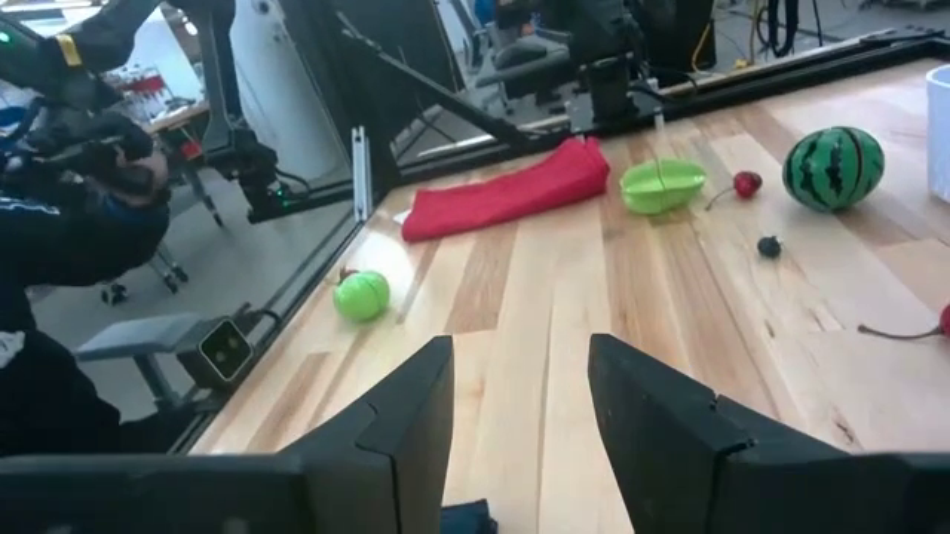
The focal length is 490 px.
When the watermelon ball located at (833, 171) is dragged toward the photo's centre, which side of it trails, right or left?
Right.
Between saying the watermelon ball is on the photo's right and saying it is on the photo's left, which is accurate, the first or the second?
The first.
